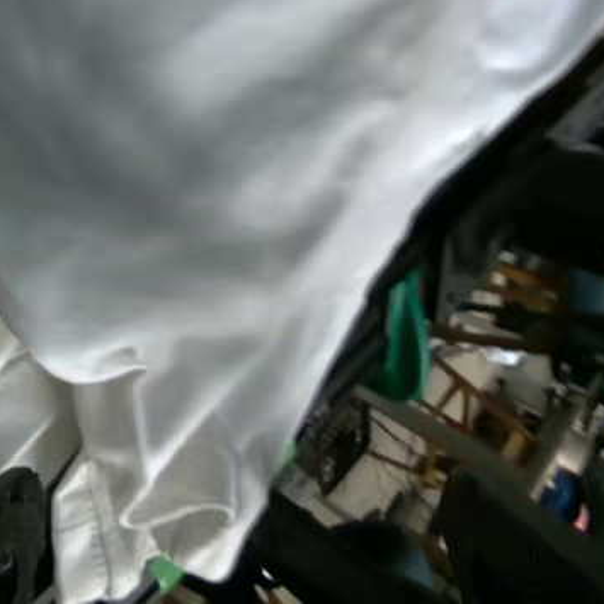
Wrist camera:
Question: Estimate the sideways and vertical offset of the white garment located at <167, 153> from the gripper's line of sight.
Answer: 0.015 m left and 0.049 m up to line up with the white garment located at <167, 153>.

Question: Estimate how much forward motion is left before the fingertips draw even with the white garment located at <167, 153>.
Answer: Approx. 0.046 m.

